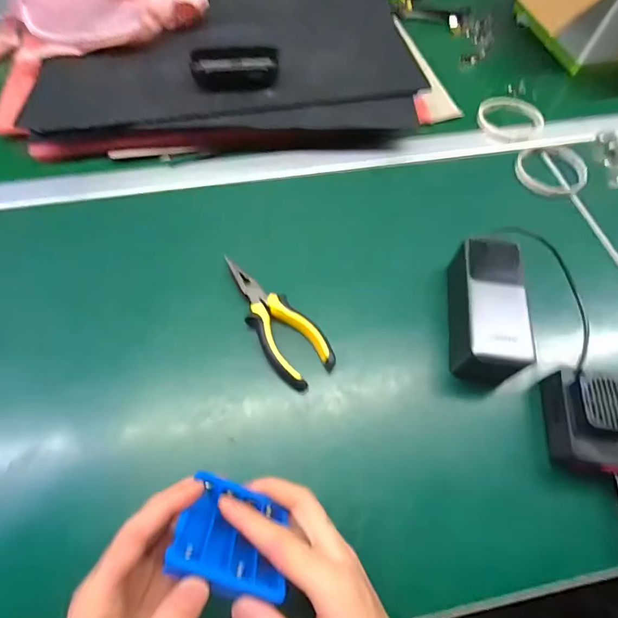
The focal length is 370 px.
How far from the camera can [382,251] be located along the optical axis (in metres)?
0.497

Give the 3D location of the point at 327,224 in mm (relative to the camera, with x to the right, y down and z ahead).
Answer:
(25, -115, 499)

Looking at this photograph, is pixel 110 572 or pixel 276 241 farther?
pixel 276 241

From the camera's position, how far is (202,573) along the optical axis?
203 mm

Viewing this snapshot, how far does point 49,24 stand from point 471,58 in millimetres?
617

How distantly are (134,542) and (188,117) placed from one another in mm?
424

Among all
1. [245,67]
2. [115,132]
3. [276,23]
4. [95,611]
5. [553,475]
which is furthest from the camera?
[276,23]

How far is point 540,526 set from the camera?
0.292 meters

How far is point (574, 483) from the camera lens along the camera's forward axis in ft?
0.974

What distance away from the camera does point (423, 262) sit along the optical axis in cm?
48.2

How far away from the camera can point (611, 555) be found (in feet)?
0.901

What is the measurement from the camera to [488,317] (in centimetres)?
31.8

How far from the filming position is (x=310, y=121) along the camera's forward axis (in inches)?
17.84

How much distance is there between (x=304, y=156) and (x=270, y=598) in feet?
1.455

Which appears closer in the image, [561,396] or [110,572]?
[110,572]

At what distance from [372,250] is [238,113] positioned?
0.782 ft

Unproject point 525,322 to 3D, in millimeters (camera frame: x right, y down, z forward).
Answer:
(186, 12, 317)

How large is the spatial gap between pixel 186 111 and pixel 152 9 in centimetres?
14.3

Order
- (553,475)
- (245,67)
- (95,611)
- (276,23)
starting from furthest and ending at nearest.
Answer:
(276,23)
(245,67)
(553,475)
(95,611)

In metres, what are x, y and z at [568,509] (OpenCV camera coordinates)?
(0.205, 0.158, 0.292)

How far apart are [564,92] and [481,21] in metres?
0.179

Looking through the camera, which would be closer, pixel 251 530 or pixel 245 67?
pixel 251 530

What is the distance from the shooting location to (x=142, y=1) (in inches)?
17.73
